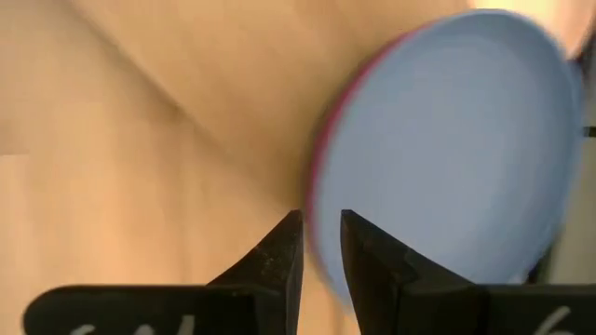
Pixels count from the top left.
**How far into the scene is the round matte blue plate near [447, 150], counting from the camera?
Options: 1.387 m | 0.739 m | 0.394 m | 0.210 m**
0.210 m

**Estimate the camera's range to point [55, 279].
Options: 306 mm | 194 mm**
194 mm

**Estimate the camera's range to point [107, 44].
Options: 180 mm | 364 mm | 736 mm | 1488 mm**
180 mm

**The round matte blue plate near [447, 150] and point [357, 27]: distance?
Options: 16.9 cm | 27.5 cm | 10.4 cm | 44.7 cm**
10.4 cm

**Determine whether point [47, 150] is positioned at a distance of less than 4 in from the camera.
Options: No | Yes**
No

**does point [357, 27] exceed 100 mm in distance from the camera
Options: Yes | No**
Yes

